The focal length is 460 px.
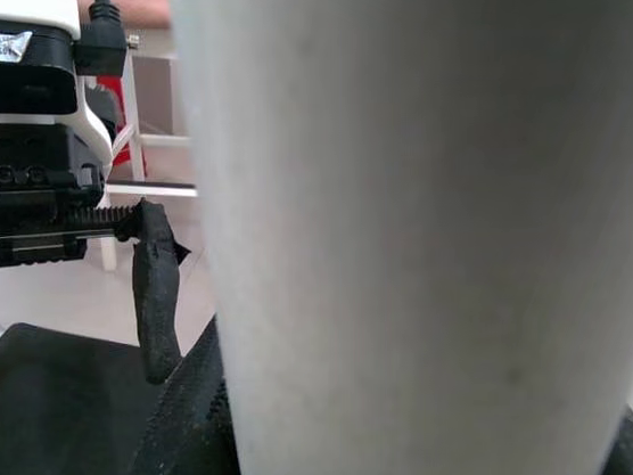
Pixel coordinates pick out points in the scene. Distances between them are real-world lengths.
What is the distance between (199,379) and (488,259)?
4.6 cm

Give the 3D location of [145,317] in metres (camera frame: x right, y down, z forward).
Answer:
(-0.066, 0.030, 0.179)

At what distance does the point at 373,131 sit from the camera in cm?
4.4

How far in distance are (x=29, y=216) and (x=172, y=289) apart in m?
0.061

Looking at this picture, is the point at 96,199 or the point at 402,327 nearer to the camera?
the point at 402,327

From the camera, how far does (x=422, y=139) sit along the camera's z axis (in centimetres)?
4.3

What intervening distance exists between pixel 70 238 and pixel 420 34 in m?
0.191

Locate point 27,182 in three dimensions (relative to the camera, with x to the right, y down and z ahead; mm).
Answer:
(-107, -20, 172)

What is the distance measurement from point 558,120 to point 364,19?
0.020 m

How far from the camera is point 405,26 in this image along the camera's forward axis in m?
0.040

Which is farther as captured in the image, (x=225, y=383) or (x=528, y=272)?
(x=225, y=383)

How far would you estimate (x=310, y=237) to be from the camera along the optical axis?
0.050 metres

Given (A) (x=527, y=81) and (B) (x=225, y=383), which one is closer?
(A) (x=527, y=81)

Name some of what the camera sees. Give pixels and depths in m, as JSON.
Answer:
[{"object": "leg", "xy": [442, 231], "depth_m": 0.046}]

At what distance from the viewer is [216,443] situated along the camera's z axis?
0.065 metres

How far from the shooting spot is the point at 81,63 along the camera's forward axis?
173mm

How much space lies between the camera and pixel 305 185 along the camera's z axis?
0.048 meters

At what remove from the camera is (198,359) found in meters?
0.074
